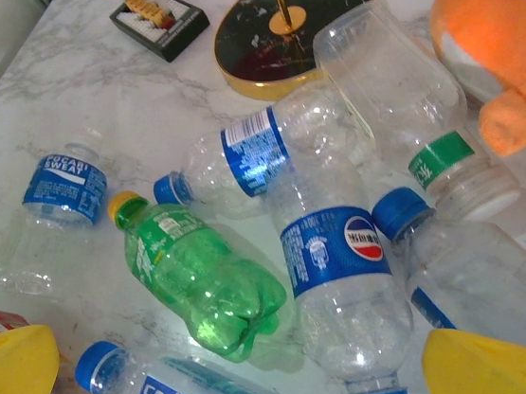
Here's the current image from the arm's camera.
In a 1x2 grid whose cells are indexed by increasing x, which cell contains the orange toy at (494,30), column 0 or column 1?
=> Column 1
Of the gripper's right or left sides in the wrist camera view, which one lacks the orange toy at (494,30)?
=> Left
